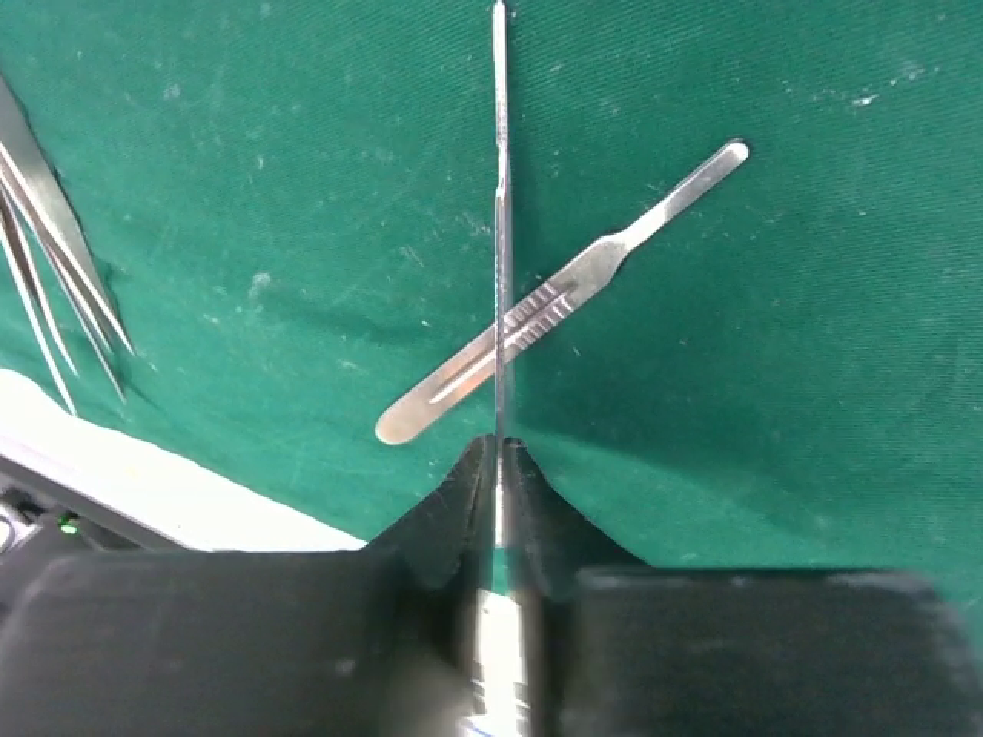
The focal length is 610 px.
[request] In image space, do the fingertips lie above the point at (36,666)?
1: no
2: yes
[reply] 2
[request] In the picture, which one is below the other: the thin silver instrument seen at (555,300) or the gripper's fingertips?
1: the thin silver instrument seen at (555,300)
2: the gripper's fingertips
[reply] 2
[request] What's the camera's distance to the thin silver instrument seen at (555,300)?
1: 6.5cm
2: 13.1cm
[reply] 2
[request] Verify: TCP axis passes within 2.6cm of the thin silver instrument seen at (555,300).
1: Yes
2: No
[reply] 2
